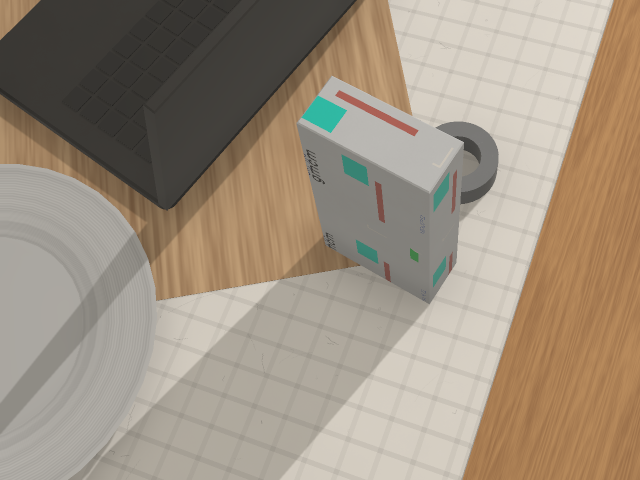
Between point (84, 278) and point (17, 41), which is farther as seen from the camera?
point (17, 41)

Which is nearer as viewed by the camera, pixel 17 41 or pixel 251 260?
pixel 251 260

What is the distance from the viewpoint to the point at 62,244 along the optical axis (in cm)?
70.4

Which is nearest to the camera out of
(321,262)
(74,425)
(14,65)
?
(74,425)

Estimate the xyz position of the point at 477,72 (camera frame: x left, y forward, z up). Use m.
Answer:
(-0.117, 0.735, 0.125)

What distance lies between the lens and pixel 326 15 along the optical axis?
71.7 centimetres

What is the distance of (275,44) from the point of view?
2.121 ft

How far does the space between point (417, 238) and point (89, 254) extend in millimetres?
249

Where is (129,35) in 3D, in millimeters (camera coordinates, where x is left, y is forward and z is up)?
(148, 766, 158)

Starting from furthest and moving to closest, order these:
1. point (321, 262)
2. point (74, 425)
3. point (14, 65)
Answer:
point (14, 65) → point (321, 262) → point (74, 425)

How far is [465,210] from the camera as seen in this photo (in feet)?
2.267

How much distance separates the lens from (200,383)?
660 mm

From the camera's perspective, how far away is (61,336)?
2.226ft

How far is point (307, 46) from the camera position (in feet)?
2.406

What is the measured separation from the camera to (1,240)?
71.4cm

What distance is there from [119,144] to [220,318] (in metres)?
0.155

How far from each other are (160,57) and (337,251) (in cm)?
21.1

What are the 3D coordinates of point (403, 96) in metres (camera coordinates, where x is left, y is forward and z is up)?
(-0.062, 0.733, 0.106)

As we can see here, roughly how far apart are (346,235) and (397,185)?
12.3 cm

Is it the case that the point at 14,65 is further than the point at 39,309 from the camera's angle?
Yes

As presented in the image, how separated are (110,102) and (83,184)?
7.0 cm

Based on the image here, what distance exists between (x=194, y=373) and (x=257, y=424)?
0.056 m

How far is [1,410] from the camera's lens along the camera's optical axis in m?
0.661
